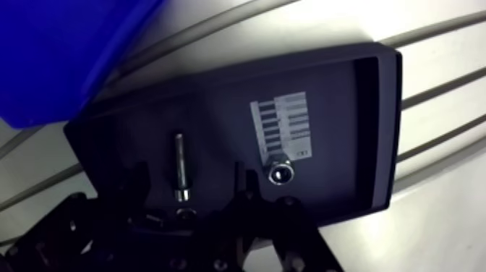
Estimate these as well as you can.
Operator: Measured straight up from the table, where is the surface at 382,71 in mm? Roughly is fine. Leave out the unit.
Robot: 27
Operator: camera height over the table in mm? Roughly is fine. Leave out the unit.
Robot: 169
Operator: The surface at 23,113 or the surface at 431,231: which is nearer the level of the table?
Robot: surface at 431,231
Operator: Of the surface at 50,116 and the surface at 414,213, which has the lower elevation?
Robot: surface at 414,213
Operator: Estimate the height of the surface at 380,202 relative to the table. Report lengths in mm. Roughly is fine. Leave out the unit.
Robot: 21
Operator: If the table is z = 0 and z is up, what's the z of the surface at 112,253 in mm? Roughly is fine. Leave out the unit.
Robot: 113
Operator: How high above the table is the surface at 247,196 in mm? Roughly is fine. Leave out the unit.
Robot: 69
